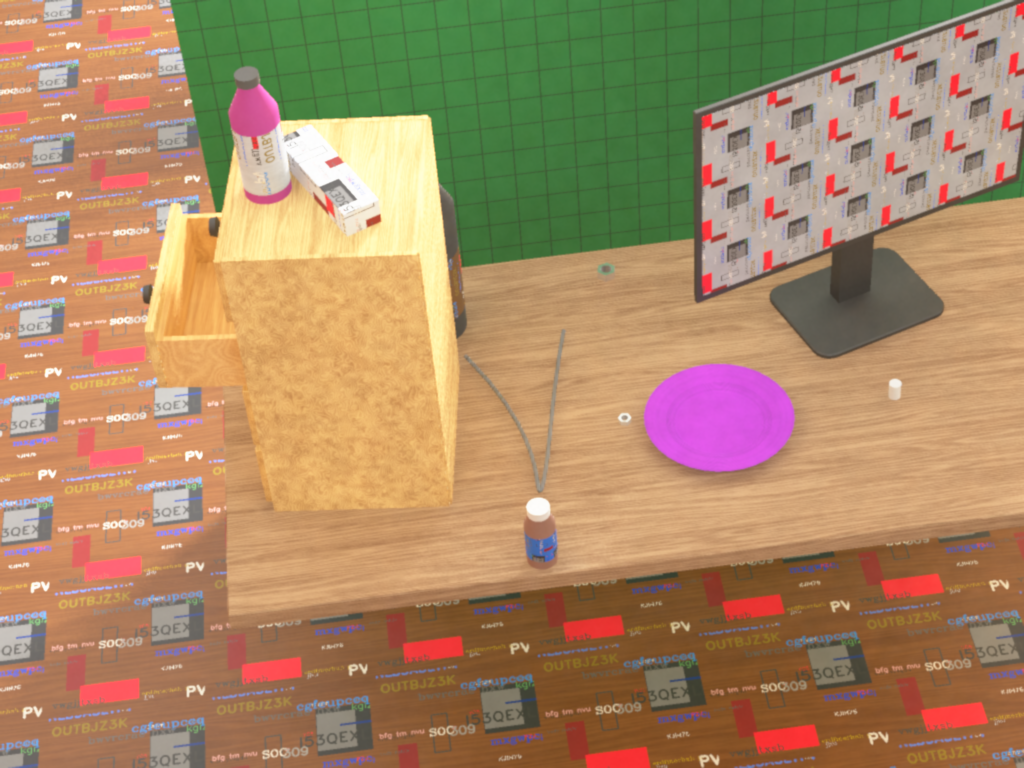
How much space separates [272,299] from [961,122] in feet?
3.381

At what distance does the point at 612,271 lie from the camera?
126.04 inches

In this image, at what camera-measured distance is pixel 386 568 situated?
2.829 m

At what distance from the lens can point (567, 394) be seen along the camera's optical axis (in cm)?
304.0

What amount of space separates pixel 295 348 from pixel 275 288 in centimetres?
10.5

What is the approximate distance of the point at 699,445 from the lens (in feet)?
9.664

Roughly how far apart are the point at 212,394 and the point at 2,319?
1.700 feet

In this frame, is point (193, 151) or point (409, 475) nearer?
point (409, 475)

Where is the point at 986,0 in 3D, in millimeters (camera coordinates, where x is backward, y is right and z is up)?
(-3308, 747, 604)

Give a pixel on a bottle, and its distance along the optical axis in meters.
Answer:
[259, 140], 2.591 meters

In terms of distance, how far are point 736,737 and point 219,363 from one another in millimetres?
1187

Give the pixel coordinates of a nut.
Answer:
[608,269]

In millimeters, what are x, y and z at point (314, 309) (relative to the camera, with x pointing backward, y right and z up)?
(-2644, -249, 94)

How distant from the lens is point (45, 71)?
4877 millimetres

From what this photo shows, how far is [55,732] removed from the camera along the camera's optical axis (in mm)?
3528

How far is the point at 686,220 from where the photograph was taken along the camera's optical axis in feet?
11.669

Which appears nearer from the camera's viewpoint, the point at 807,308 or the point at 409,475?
the point at 409,475

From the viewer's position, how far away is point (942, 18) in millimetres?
3323
